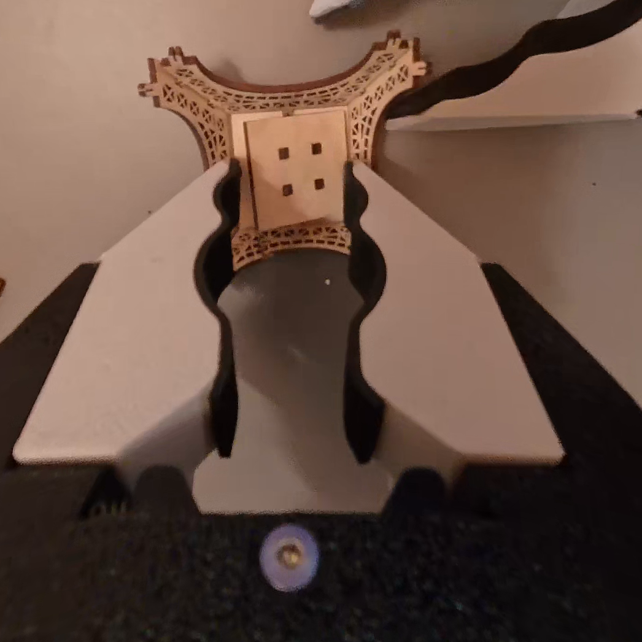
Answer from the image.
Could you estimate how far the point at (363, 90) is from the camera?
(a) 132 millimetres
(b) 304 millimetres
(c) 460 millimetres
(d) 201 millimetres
a
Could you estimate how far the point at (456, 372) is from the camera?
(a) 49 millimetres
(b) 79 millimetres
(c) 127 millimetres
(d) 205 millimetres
b
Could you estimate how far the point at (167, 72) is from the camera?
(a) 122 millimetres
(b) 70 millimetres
a
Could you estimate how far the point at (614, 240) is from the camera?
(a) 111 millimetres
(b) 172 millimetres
b
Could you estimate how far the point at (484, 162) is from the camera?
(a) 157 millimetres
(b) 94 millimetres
a
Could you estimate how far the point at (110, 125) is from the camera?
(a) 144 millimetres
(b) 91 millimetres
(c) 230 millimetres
a
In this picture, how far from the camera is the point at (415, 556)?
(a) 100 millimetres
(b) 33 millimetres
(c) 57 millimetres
c
